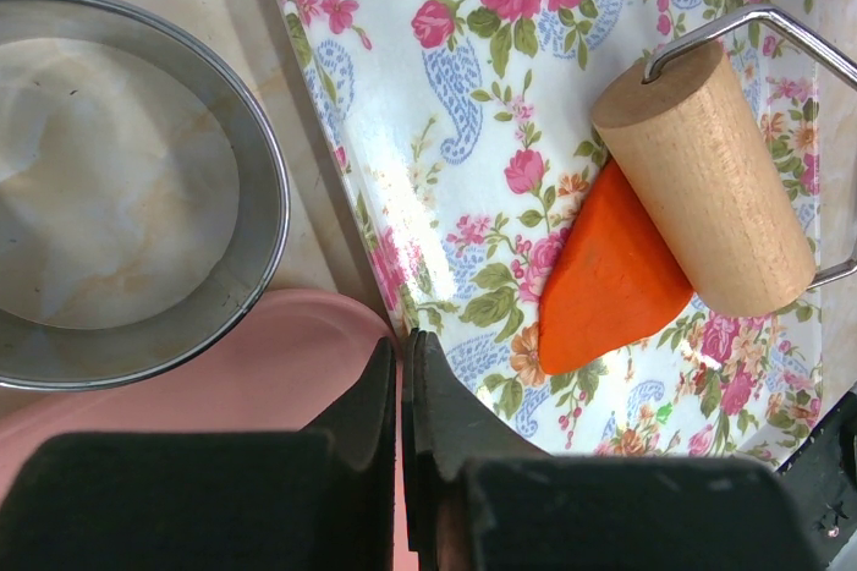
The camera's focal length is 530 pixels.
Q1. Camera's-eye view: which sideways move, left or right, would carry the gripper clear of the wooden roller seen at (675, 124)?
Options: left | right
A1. left

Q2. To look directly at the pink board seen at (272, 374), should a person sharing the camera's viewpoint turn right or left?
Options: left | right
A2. left

